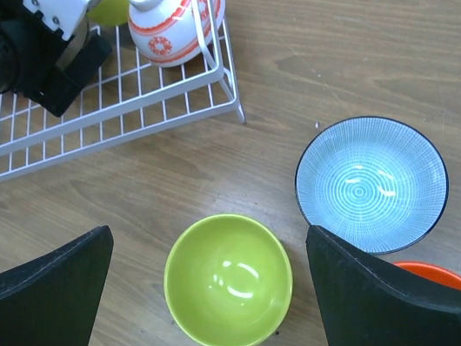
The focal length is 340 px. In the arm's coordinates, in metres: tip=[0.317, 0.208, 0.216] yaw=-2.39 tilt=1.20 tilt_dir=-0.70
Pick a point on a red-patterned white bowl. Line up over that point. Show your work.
Red-patterned white bowl: pixel (162, 23)
Spot straight below the gripper: (273, 267)
Error right in the picture ≈ -0.083 m
Error up in the picture ≈ 0.229 m
Picture right, in the arm's axes = (cos(yaw), sin(yaw)) = (cos(-2.39), sin(-2.39)) = (-0.731, -0.683)
Picture up, in the arm's axes = (-sin(yaw), cos(yaw)) = (0.683, -0.731)
Move = error right × picture right + error up × picture up = -0.083 × (-0.731, -0.683) + 0.229 × (0.683, -0.731) = (0.217, -0.111) m
Goal = tip + move = (0.317, 0.208) + (0.217, -0.111) = (0.534, 0.097) m
Distance to move = √(0.217² + (-0.111)²) = 0.244 m
Already lined up (within 0.02 m)? 0.244 ≥ 0.02, so no
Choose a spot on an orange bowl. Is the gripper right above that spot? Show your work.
Orange bowl: pixel (430, 269)
Spot straight below the gripper: (273, 267)
Error right in the picture ≈ 0.117 m
Error up in the picture ≈ -0.009 m
Picture right, in the arm's axes = (cos(yaw), sin(yaw)) = (cos(-2.39), sin(-2.39)) = (-0.731, -0.683)
Picture up, in the arm's axes = (-sin(yaw), cos(yaw)) = (0.683, -0.731)
Move = error right × picture right + error up × picture up = 0.117 × (-0.731, -0.683) + (-0.009) × (0.683, -0.731) = (-0.092, -0.073) m
Goal = tip + move = (0.317, 0.208) + (-0.092, -0.073) = (0.225, 0.135) m
Distance to move = √((-0.092)² + (-0.073)²) = 0.117 m
Lined up (within 0.02 m)? 0.117 ≥ 0.02, so no
